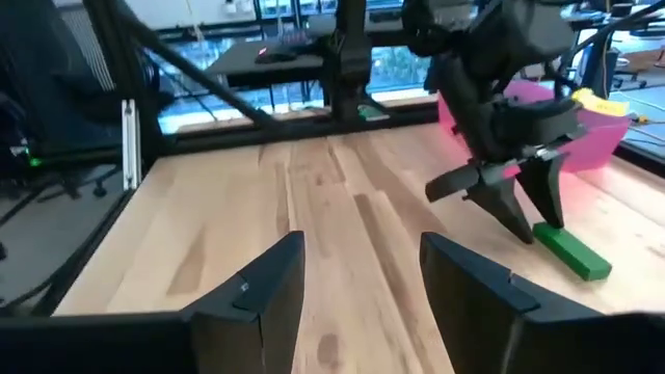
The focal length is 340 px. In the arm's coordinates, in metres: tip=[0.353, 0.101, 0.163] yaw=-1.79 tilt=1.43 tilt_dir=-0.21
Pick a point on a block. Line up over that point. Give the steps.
Block: pixel (572, 252)
Going straight down, the gripper lands: below the picture
Error right in the picture ≈ 0.198 m
Error up in the picture ≈ 0.165 m
Picture right, in the arm's axes = (cos(yaw), sin(yaw)) = (cos(-1.79), sin(-1.79)) = (-0.217, -0.976)
Picture up, in the arm's axes = (-sin(yaw), cos(yaw)) = (0.976, -0.217)
Move = error right × picture right + error up × picture up = 0.198 × (-0.217, -0.976) + 0.165 × (0.976, -0.217) = (0.118, -0.229) m
New position = tip + move = (0.353, 0.101) + (0.118, -0.229) = (0.471, -0.128) m
Length of the move = √(0.118² + (-0.229)²) = 0.258 m
Lined up before the move (within 0.02 m)? 0.258 ≥ 0.02, so no
